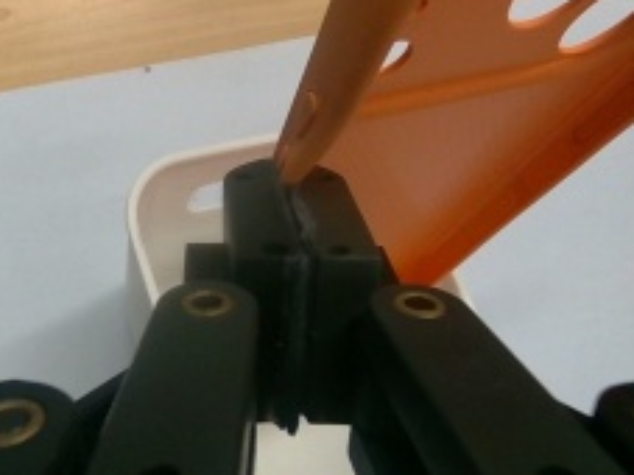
(1) Compared with the spot at (x=247, y=303), is the spot at (x=74, y=345) closer to the camera?
Solution: no
(2) how far between the spot at (x=551, y=291) and the spot at (x=604, y=205)
[m]
Solution: approx. 0.069 m
(3) Is the spot at (x=6, y=132) more than 0.37 m from where the picture was taken?
Solution: no
(4) Tell me the distance between the camera and the spot at (x=20, y=356). [m]
Solution: approx. 0.227 m
(5) Given the spot at (x=180, y=127) and the spot at (x=604, y=205), return the one closer to the camera.
Solution: the spot at (x=180, y=127)
(6) What is the Euclidean distance between the spot at (x=20, y=356) and the spot at (x=180, y=127) (m)?
Solution: approx. 0.129 m
(7) how far apart the spot at (x=6, y=132) and the spot at (x=247, y=303)
[m]
Solution: approx. 0.226 m
(8) The spot at (x=551, y=291) — depth (m)?
Solution: approx. 0.327 m
